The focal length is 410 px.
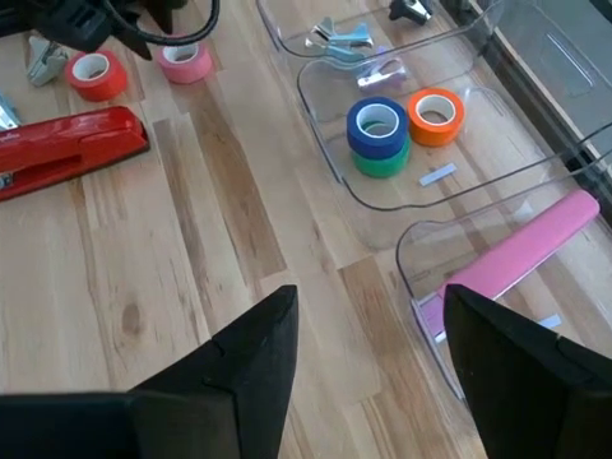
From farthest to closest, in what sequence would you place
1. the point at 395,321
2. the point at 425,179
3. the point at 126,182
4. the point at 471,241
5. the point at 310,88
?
the point at 310,88 > the point at 126,182 > the point at 425,179 > the point at 471,241 > the point at 395,321

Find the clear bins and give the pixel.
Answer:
[472, 161]

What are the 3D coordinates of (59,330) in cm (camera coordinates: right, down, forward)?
(-22.9, 9.5, 40.2)

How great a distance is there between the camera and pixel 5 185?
460 millimetres

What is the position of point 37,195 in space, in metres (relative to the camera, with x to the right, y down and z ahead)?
(-0.289, -0.036, 0.467)

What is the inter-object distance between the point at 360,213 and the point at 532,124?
0.748ft

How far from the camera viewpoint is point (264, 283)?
40.5 centimetres

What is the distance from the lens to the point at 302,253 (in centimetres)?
41.5

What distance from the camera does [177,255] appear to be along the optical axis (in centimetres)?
42.4

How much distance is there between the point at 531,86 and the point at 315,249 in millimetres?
308

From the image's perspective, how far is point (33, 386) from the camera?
1.252 feet

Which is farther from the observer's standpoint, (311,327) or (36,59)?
(36,59)

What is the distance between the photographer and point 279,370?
0.09 m

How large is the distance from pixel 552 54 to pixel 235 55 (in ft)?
1.21

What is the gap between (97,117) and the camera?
0.45 meters

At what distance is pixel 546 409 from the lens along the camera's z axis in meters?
0.06

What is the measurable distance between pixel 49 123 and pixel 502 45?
0.51 metres

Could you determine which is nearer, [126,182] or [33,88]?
[126,182]
